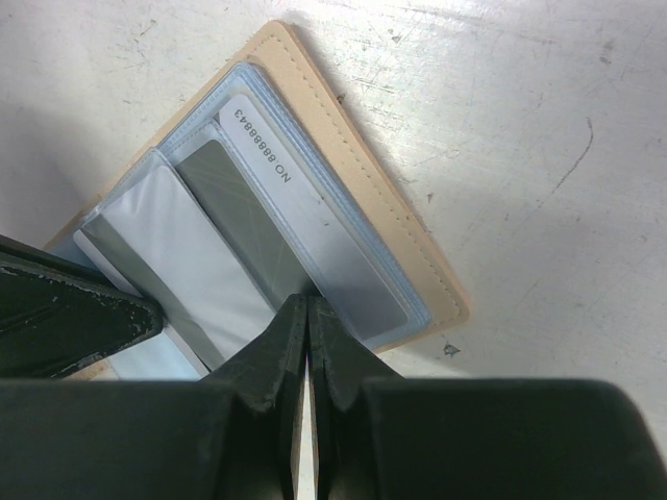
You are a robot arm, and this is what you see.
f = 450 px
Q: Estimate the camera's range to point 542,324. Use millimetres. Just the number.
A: 136
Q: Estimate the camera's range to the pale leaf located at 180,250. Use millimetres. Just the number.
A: 161
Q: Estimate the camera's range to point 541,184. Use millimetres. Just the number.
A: 121
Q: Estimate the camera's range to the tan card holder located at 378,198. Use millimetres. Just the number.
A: 135
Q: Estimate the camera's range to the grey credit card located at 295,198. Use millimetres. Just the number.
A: 139
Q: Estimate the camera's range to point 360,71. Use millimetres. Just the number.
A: 126
